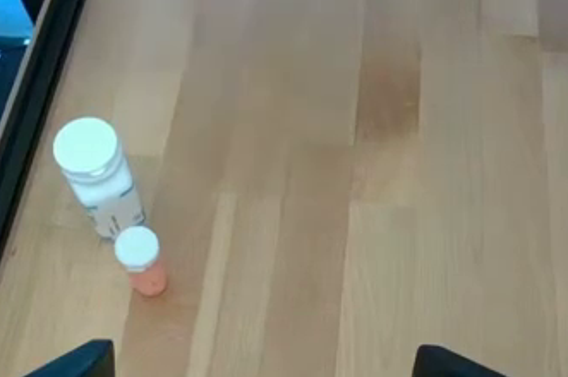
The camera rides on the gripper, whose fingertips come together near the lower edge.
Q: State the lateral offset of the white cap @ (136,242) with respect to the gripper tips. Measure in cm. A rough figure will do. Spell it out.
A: six centimetres to the left
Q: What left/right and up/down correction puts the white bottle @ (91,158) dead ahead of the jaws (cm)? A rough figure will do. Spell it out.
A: eight centimetres to the left, then one centimetre up
